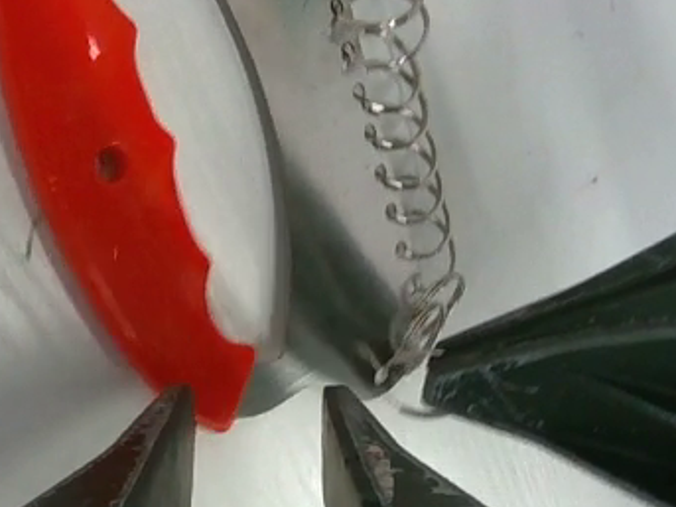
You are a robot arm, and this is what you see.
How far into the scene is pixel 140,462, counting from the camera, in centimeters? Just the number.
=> 10.0
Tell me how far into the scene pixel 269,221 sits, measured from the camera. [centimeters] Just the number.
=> 17.0
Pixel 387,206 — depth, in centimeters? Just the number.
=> 19.9
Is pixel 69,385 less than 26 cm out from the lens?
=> Yes.
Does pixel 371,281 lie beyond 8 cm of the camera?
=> Yes.
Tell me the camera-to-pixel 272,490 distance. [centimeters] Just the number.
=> 17.2
